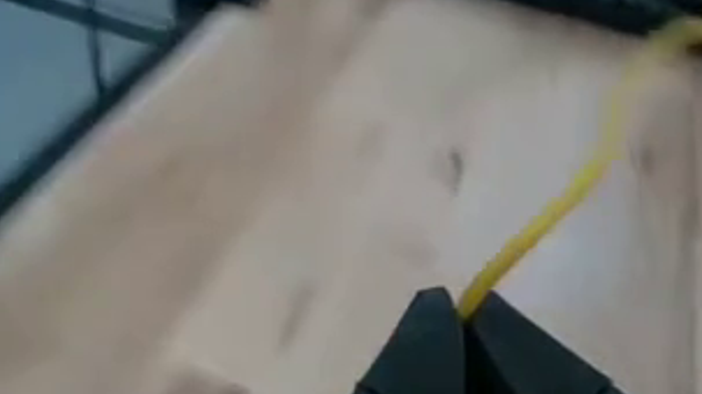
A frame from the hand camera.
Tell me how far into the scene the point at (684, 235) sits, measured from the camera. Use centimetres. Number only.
38.8
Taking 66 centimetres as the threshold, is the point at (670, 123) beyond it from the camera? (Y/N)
N.
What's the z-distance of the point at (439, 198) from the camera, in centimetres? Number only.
38.7
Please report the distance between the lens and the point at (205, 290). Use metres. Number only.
0.322
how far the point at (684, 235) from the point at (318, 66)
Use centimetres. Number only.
23.3
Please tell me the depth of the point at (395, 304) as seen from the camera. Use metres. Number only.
0.330
